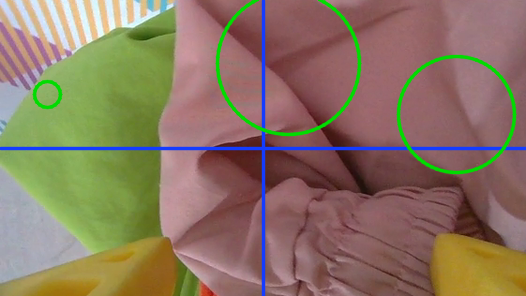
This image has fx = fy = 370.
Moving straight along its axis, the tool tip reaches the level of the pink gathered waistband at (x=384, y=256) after 0.6 centimeters.
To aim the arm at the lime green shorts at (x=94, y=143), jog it 7.9 centimeters left and 0.1 centimeters up.
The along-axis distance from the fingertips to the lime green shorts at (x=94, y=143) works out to 5.3 centimeters.
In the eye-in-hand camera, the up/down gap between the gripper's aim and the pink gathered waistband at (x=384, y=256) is 0.7 centimeters down.
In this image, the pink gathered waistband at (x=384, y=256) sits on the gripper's right.
